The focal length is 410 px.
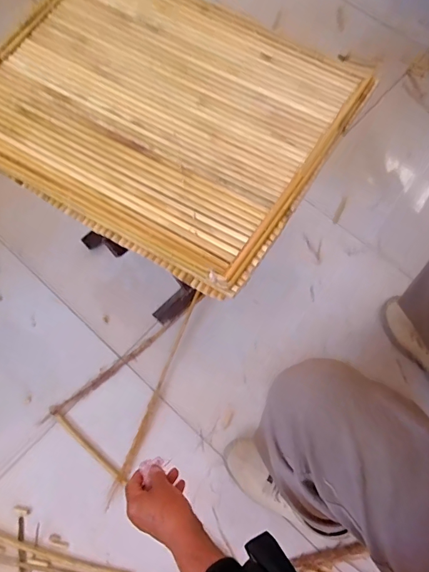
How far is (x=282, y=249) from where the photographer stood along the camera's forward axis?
2.697 ft

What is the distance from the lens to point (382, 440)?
12.34 inches

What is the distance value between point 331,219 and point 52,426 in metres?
0.663

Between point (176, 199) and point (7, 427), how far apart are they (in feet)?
1.734

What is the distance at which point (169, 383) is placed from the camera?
29.11 inches

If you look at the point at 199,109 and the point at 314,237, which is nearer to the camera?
the point at 199,109

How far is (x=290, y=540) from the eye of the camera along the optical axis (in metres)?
0.636

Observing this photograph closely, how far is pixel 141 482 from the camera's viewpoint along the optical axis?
491 millimetres

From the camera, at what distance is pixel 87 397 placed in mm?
733

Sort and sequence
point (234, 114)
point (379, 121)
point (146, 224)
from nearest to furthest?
point (146, 224), point (234, 114), point (379, 121)

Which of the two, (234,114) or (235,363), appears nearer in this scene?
(234,114)

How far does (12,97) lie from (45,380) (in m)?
0.457

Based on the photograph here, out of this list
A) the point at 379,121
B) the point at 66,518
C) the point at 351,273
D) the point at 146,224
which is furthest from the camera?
the point at 379,121

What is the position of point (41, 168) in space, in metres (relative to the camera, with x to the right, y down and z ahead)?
(-0.213, -0.142, 0.531)

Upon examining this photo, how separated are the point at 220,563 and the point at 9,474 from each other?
501mm

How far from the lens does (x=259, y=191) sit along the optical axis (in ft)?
1.672

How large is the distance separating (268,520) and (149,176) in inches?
22.28

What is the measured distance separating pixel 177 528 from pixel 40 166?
45.2 centimetres

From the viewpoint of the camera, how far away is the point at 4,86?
1.912ft

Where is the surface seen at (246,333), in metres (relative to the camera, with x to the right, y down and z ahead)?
(0.060, 0.091, 0.761)

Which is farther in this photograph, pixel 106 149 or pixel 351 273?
pixel 351 273

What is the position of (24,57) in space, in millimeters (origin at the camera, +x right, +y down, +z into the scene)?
(-255, -302, 597)

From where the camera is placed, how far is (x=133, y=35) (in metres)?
0.604
